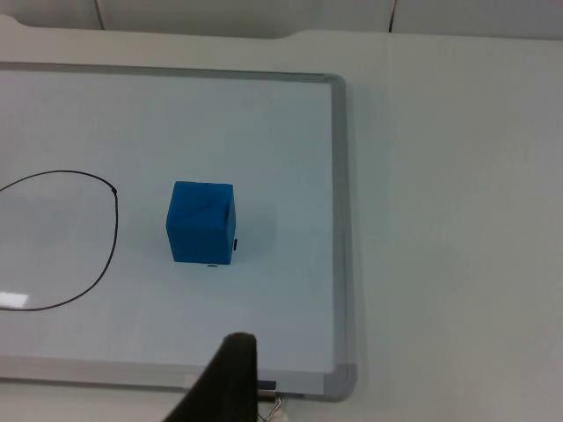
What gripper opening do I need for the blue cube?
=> The real width of the blue cube is roughly 5.8 cm.
